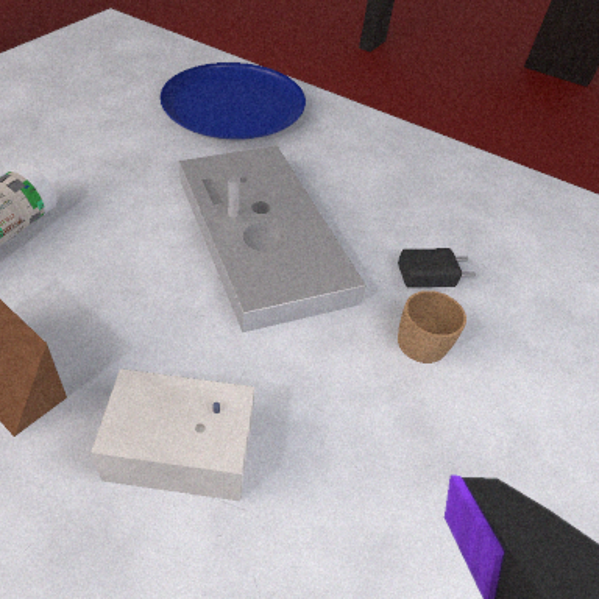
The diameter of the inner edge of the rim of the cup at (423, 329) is 0.04 m.
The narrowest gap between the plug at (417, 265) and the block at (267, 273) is 0.05 m.
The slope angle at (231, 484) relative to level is 90 degrees.
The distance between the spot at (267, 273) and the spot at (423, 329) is 0.13 m.
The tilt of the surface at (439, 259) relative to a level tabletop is 0 degrees.
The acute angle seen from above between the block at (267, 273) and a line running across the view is 68 degrees.
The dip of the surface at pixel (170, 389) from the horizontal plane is 0 degrees.
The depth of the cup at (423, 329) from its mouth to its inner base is 0.03 m.
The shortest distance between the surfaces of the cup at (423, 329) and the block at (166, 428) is 0.13 m.
